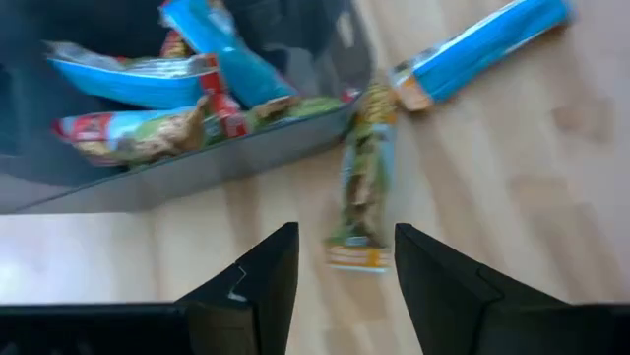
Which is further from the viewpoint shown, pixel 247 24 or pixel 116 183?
pixel 247 24

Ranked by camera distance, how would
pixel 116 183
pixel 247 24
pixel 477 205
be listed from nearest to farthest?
1. pixel 116 183
2. pixel 477 205
3. pixel 247 24

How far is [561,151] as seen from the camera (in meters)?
0.201

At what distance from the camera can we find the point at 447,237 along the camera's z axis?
0.644 feet

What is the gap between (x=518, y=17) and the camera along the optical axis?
0.643ft

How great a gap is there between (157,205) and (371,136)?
0.150 meters

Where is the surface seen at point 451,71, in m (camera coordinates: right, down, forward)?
(0.083, -0.068, 0.198)

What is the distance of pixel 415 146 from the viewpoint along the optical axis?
209 mm

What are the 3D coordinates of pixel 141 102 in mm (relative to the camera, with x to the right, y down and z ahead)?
(-101, -45, 181)

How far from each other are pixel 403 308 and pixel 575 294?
10.0 centimetres

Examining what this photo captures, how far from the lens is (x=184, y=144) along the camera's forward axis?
0.533 ft

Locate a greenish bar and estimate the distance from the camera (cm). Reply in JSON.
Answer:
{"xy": [366, 187], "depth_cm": 18.2}

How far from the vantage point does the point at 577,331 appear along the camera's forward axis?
0.039m

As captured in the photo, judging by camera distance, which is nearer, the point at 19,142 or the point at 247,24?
the point at 19,142

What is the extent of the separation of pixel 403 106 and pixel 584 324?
190 mm

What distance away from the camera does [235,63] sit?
186 mm

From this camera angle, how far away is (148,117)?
0.170m

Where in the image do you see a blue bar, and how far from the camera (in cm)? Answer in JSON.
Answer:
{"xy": [483, 49], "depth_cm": 19.7}

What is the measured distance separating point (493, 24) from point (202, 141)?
18.8cm
